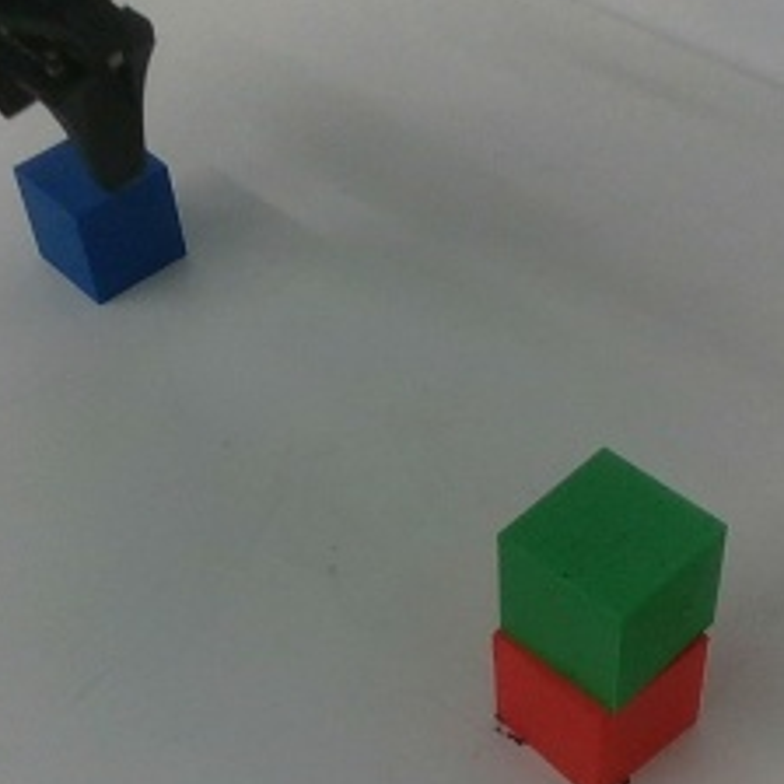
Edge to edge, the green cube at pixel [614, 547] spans seven centimetres.
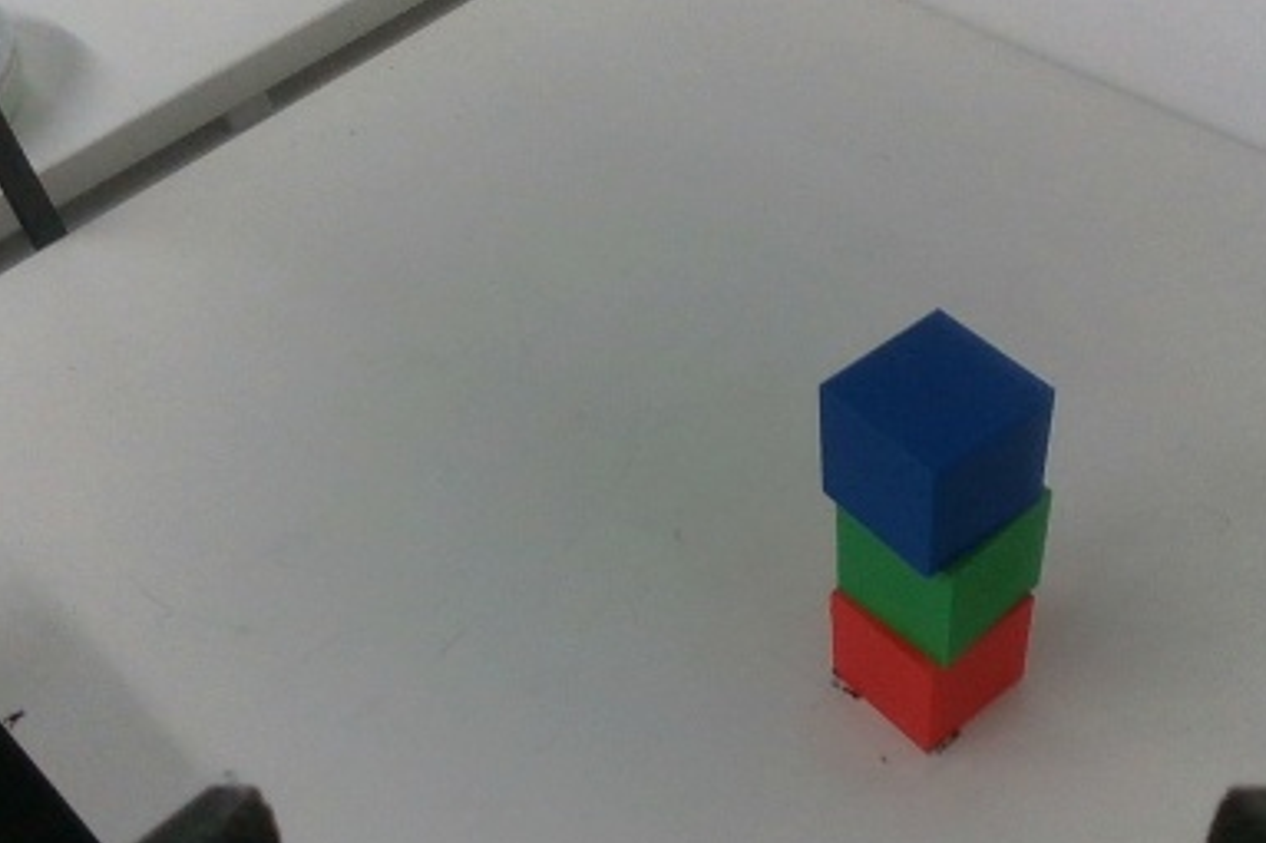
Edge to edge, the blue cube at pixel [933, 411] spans seven centimetres.
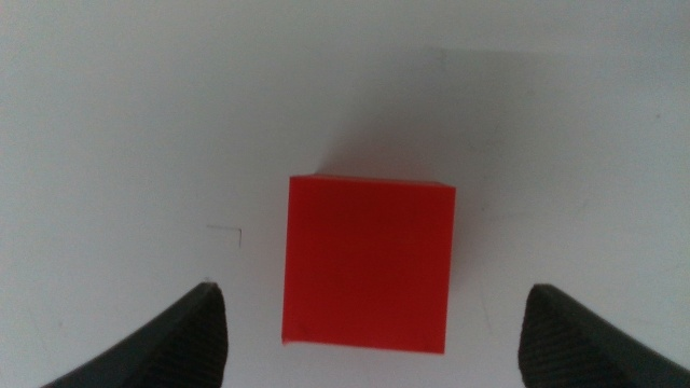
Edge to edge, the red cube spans five centimetres.
